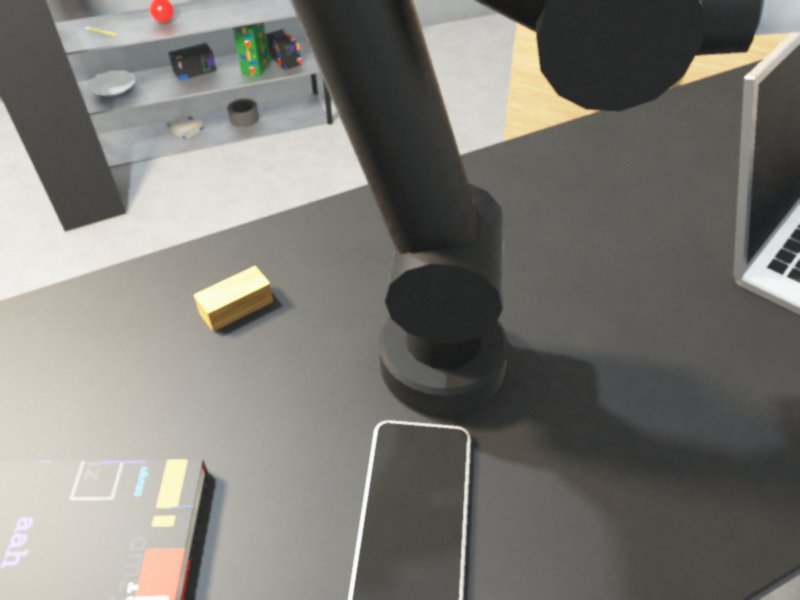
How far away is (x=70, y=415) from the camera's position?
0.590 meters

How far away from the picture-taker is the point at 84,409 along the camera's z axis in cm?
59.4

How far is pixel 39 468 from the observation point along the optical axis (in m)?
0.535

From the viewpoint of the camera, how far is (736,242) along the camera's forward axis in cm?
65.4

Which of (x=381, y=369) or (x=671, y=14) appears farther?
(x=381, y=369)

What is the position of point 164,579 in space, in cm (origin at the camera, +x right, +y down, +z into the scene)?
(-15.7, 18.6, 47.8)

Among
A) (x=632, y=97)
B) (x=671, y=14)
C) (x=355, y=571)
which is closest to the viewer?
(x=671, y=14)

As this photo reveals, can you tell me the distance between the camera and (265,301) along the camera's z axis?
668mm

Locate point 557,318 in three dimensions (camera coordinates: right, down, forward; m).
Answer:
(0.144, 0.017, 0.656)

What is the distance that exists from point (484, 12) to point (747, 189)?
2590 mm

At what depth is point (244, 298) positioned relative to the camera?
648mm

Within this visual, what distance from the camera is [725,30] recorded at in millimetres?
363

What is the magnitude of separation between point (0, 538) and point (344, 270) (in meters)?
0.359

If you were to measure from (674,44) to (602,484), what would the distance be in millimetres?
324

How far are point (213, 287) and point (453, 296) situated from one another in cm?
26.2

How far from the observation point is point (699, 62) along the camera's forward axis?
4.328 feet

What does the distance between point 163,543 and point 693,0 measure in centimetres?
46.1

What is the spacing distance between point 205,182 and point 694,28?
204.8cm

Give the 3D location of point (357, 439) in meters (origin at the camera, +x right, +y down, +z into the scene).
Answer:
(-0.034, 0.111, 0.572)

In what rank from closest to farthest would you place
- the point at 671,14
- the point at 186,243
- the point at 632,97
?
the point at 671,14, the point at 632,97, the point at 186,243

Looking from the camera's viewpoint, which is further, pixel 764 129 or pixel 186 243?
pixel 186 243

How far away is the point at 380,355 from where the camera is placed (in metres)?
0.591
